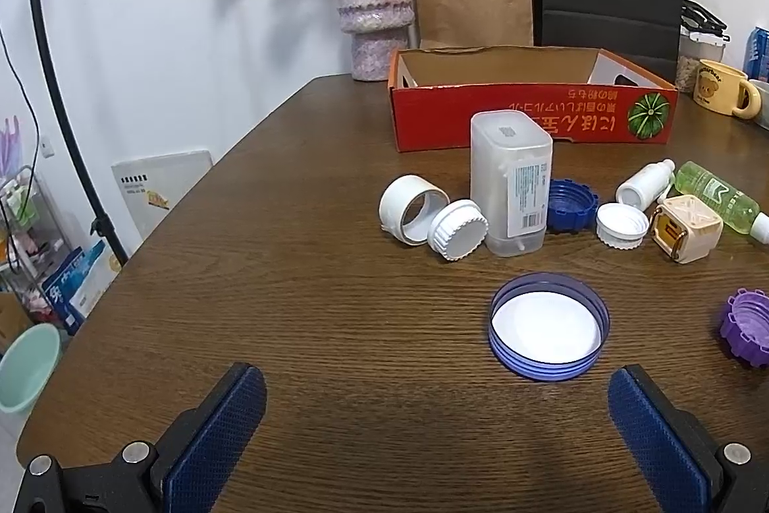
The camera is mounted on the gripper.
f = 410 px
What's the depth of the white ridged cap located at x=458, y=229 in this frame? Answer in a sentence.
In this image, the depth of the white ridged cap located at x=458, y=229 is roughly 9.7 in.
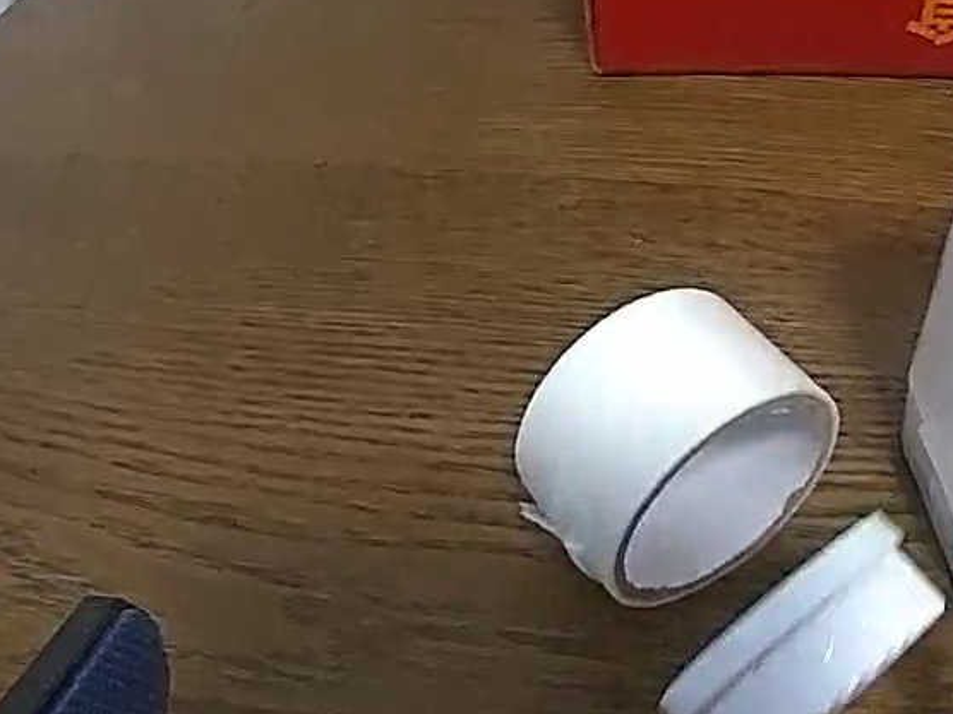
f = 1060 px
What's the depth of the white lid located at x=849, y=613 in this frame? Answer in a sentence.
In this image, the depth of the white lid located at x=849, y=613 is roughly 5.0 in.
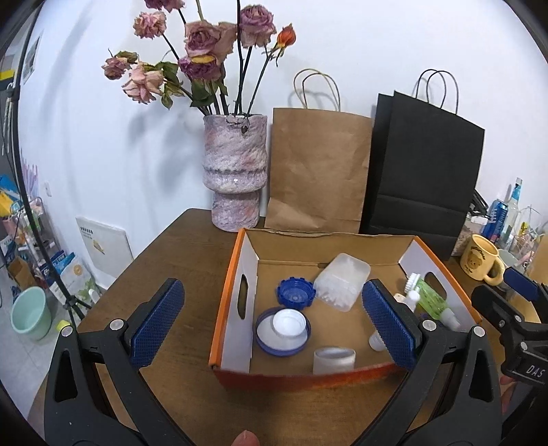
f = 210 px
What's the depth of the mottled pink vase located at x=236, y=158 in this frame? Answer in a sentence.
In this image, the depth of the mottled pink vase located at x=236, y=158 is roughly 13.9 in.
